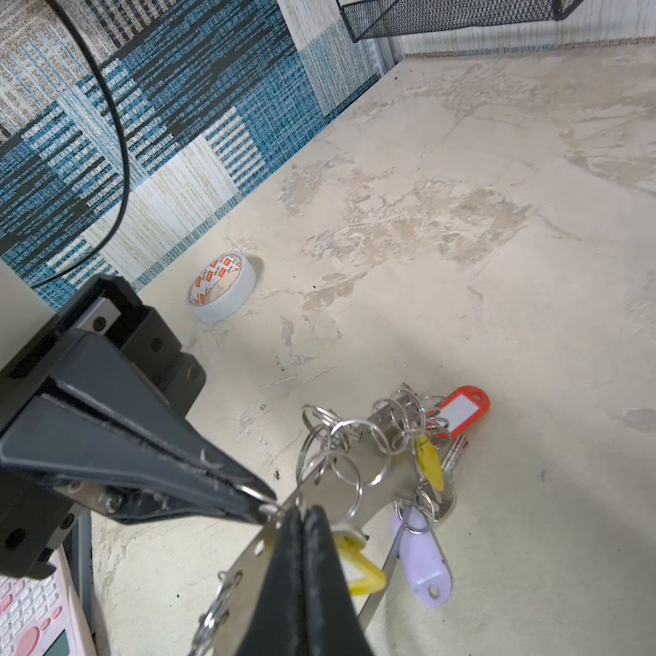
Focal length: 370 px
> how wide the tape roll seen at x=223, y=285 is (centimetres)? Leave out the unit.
8.9
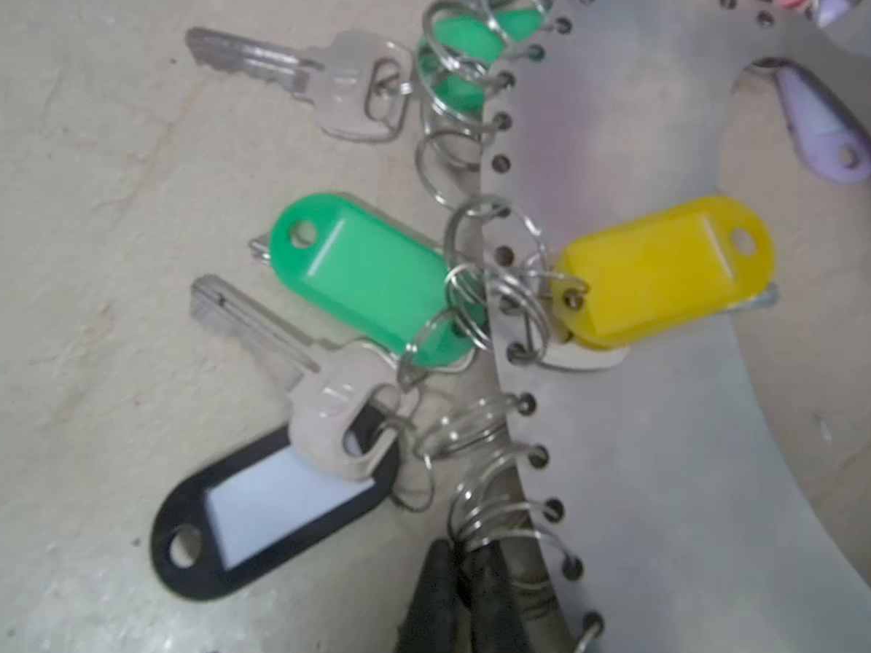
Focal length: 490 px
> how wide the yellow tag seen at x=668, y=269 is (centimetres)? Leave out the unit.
2.1
